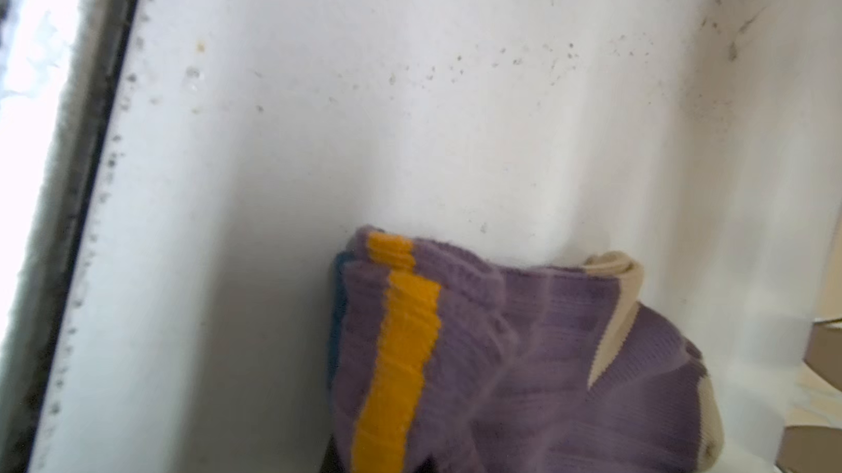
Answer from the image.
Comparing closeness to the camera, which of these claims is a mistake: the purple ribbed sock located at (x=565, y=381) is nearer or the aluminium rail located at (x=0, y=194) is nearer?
The purple ribbed sock is nearer.

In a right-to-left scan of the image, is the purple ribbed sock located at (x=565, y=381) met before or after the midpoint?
Before.

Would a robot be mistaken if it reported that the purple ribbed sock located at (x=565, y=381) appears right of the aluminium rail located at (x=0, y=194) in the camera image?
No.

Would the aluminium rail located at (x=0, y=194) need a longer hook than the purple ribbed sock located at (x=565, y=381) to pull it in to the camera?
No.

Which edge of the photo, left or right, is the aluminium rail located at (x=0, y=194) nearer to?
Left.

